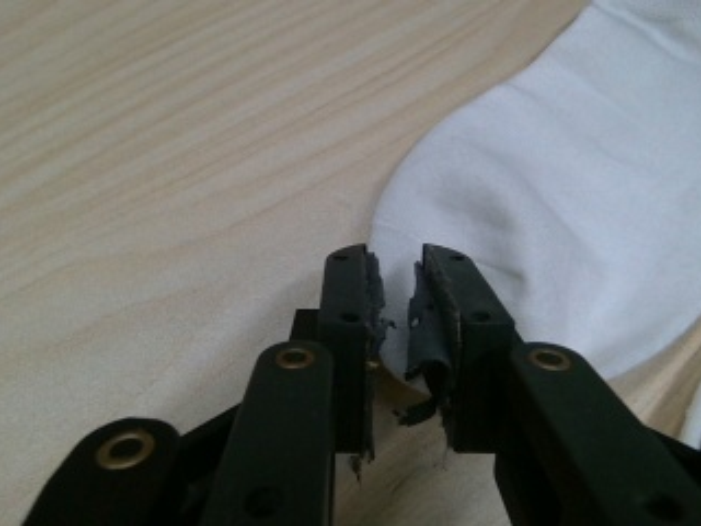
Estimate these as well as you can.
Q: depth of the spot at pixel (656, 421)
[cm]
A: 10.7 cm
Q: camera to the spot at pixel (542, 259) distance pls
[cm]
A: 10.5 cm
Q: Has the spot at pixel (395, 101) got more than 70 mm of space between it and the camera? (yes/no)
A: yes
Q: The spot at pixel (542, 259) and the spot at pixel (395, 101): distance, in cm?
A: 7.0 cm
